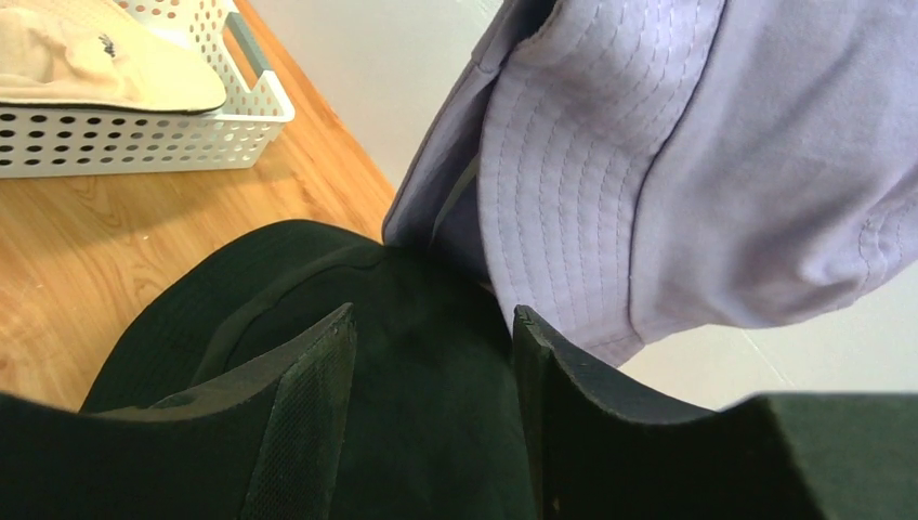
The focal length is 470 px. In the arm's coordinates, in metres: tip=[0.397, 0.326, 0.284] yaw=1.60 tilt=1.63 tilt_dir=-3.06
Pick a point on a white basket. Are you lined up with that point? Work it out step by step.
White basket: at (58, 141)
Where the gripper would land if lowered vertically: (381, 361)
Offset right in the picture: about -0.181 m
Offset up in the picture: about 0.194 m
Picture right, in the arm's axes = (cos(yaw), sin(yaw)) = (cos(1.60), sin(1.60)) = (-0.029, 1.000)
Picture up, in the arm's axes = (-sin(yaw), cos(yaw)) = (-1.000, -0.029)
Move = offset right * picture right + offset up * picture up = -0.181 * (-0.029, 1.000) + 0.194 * (-1.000, -0.029) = (-0.189, -0.187) m
Goal = tip + move = (0.397, 0.326) + (-0.189, -0.187) = (0.208, 0.139) m
Distance to move = sqrt((-0.189)^2 + (-0.187)^2) = 0.266 m
Lined up (within 0.02 m)? 0.266 >= 0.02, so no
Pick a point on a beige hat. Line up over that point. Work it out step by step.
Beige hat: at (84, 59)
Where the gripper would land if lowered vertically: (381, 361)
Offset right in the picture: about -0.205 m
Offset up in the picture: about 0.270 m
Picture right, in the arm's axes = (cos(yaw), sin(yaw)) = (cos(1.60), sin(1.60)) = (-0.029, 1.000)
Picture up, in the arm's axes = (-sin(yaw), cos(yaw)) = (-1.000, -0.029)
Move = offset right * picture right + offset up * picture up = -0.205 * (-0.029, 1.000) + 0.270 * (-1.000, -0.029) = (-0.264, -0.213) m
Goal = tip + move = (0.397, 0.326) + (-0.264, -0.213) = (0.133, 0.113) m
Distance to move = sqrt((-0.264)^2 + (-0.213)^2) = 0.339 m
Lined up before moving (within 0.02 m)? 0.339 >= 0.02, so no
